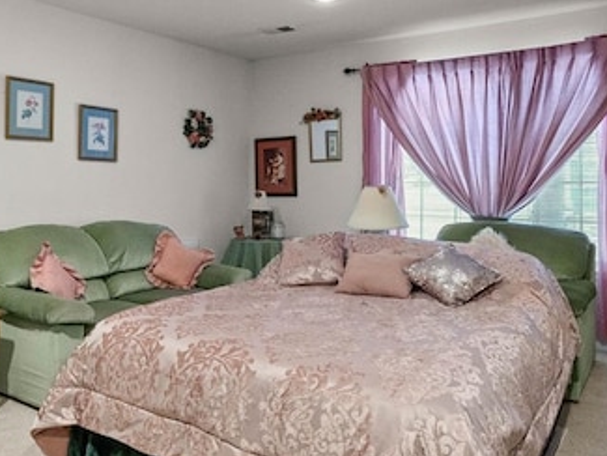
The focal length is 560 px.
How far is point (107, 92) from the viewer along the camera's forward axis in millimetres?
4258

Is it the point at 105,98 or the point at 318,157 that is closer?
the point at 105,98

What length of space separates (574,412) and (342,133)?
291 centimetres

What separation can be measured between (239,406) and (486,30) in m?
3.83

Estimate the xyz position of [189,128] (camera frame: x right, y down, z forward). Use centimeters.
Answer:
(-106, -92, 501)

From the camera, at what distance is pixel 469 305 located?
283 cm

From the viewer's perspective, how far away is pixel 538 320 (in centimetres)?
266

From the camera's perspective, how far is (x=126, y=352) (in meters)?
2.12

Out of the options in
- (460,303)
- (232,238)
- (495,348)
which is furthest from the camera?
(232,238)

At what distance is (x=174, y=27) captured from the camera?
4.42 metres

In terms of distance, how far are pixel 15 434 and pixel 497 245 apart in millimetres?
2877

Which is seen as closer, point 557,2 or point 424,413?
point 424,413

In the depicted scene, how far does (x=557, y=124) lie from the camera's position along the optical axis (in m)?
4.25

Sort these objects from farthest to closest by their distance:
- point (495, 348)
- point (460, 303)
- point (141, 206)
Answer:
point (141, 206) → point (460, 303) → point (495, 348)

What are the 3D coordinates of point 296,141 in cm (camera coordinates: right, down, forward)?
(-9, -86, 547)

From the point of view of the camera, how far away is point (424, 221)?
496cm

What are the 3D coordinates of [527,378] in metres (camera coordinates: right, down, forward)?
(0.79, 0.53, 2.14)

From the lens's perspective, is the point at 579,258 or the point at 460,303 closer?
the point at 460,303

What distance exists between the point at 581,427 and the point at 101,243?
3097 mm

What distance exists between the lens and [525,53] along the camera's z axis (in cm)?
433

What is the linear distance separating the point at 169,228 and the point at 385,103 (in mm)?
2149

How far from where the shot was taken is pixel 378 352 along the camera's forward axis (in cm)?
197

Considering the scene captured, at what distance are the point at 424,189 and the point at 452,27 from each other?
1.36 meters
